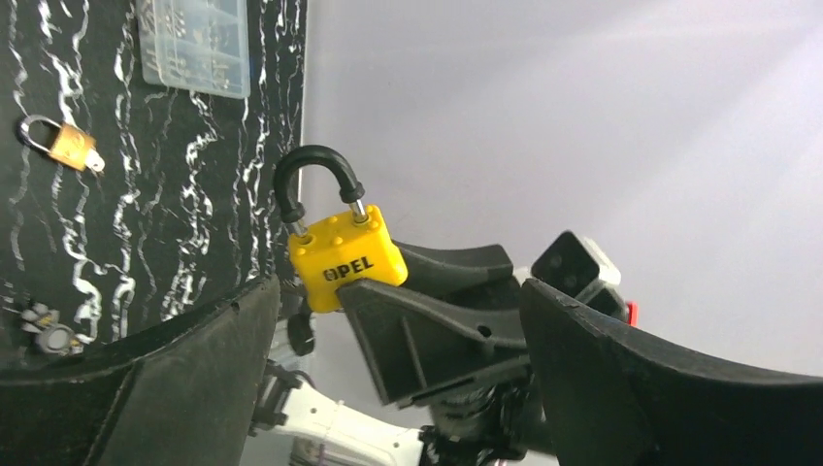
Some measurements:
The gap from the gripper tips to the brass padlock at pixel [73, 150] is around 16.4 inches.
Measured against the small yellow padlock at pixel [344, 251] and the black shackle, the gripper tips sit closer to the small yellow padlock.
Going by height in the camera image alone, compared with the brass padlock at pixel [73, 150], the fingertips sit lower.
